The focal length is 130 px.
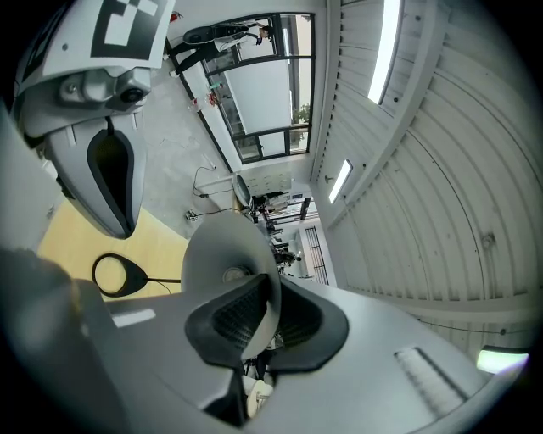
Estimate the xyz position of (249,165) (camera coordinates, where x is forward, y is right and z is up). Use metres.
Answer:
(2.838, -0.511, 1.133)

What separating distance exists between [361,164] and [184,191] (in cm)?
252.4

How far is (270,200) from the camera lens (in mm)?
3341

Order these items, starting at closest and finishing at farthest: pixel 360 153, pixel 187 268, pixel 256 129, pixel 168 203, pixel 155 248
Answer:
1. pixel 187 268
2. pixel 155 248
3. pixel 168 203
4. pixel 360 153
5. pixel 256 129

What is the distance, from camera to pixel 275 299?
0.091 metres

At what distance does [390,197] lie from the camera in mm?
1265

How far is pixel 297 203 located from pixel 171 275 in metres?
3.700

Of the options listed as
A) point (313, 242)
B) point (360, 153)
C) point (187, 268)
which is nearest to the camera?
point (187, 268)

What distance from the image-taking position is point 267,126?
7.329 ft

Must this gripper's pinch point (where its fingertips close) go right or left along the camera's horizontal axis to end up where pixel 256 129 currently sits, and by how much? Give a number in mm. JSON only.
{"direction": "left", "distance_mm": 295}

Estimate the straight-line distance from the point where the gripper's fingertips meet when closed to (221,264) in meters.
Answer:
0.056

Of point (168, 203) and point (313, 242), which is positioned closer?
point (168, 203)

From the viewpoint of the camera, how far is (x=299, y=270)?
12.928 ft

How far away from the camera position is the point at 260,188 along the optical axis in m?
2.999

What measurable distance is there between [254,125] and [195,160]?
1317mm

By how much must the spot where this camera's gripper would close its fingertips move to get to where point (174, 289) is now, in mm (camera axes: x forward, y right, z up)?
(316, -410, -269)

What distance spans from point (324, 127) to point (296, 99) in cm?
78.5

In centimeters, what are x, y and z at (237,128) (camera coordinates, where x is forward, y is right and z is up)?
(221.2, -68.9, 170.9)

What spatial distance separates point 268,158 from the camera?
9.455 feet

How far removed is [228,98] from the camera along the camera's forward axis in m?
1.704

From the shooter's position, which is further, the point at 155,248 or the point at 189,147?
the point at 189,147

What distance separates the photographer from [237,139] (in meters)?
2.381

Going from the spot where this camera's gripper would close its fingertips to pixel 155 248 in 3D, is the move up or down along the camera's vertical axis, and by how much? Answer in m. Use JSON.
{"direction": "down", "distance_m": 0.088}

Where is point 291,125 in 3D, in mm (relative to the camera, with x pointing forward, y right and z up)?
(2265, 394, 1790)

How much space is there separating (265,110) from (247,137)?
0.666 meters

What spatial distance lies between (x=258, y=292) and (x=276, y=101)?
270.2 centimetres

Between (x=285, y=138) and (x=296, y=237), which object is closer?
(x=285, y=138)
